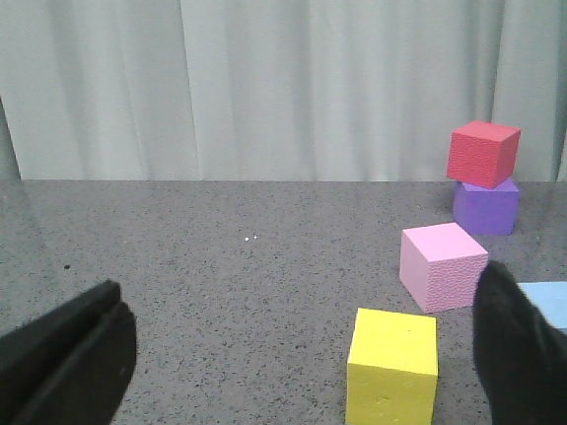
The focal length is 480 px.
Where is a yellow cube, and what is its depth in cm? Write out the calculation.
Position in the image: (392, 357)
Edge pixels: (347, 366), (437, 378)
Size in pixels = √((437 − 347)² + (378 − 366)²) = 91 px
True size ≈ 5.9 cm
Distance = focal length × true size / size in pixels = 480 × 5.9 / 91 = 31.1 cm
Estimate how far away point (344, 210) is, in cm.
66.2
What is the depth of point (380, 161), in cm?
73.9
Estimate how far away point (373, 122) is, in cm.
71.3
